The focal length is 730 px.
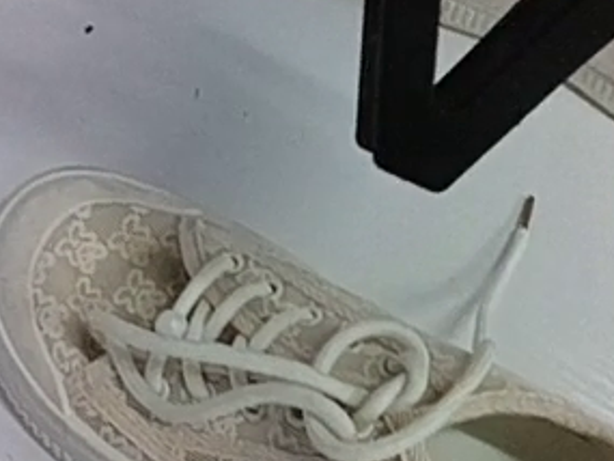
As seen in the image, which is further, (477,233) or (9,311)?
(477,233)

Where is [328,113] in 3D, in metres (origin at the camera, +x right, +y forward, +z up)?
(0.009, 0.320, 0.052)

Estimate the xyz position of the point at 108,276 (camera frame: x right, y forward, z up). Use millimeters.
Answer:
(-65, 235, -15)

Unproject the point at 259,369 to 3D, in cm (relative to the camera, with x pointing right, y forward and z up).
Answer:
(-1.3, 19.8, -3.8)

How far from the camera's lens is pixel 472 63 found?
0.145 m

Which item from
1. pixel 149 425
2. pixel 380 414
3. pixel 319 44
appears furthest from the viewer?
pixel 319 44

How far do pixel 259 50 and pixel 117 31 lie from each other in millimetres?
69

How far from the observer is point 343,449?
7.08 inches

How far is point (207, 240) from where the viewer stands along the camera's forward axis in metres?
0.232

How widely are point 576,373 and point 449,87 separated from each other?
0.170 metres

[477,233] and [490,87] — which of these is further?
[477,233]

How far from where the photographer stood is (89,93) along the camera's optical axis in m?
0.315

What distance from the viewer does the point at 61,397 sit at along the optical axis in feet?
0.687

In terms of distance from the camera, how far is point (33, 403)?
215 mm

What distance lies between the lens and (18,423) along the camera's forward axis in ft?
0.812

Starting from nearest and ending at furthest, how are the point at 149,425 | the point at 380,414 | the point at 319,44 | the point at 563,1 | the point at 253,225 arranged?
the point at 563,1 < the point at 380,414 < the point at 149,425 < the point at 253,225 < the point at 319,44

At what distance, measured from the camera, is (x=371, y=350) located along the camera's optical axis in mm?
202

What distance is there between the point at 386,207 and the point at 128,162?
0.109m

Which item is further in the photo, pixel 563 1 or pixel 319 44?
pixel 319 44

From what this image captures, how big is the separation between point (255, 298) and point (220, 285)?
0.012m

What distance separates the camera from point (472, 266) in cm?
29.1

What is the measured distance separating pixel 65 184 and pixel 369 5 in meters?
0.133
